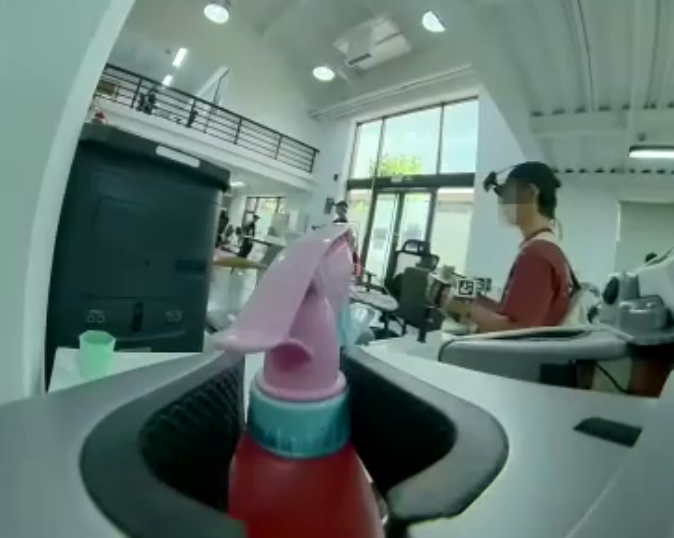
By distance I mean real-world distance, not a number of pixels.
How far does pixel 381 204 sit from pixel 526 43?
482.9cm

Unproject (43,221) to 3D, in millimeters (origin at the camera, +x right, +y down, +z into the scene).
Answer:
(-450, -55, 290)

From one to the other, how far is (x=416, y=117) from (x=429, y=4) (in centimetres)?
504.7

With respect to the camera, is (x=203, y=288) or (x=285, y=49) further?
(x=285, y=49)

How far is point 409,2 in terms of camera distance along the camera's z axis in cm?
360.8

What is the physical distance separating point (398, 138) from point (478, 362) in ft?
22.126

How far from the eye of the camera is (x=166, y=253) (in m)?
0.699

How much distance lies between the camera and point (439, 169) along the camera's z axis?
17.987ft

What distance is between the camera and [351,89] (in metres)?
5.862

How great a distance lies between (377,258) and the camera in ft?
21.080

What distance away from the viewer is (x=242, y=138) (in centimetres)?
556.7

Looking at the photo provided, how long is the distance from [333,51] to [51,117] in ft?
21.678

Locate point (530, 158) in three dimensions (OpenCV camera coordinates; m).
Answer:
(2.478, -1.279, 3.090)

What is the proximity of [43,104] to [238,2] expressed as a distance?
20.303ft

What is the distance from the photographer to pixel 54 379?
36.9 centimetres

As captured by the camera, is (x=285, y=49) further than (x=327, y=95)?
No

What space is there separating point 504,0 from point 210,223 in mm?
2001

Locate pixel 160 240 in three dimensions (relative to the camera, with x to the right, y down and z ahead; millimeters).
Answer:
(-483, -67, 675)

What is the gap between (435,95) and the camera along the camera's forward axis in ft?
16.513

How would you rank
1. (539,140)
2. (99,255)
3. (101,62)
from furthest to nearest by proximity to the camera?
(539,140)
(99,255)
(101,62)

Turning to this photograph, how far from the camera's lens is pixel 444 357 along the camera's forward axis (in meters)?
0.176

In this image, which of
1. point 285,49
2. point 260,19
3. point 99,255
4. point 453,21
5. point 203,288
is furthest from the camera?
point 285,49

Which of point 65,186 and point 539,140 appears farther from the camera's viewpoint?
point 539,140
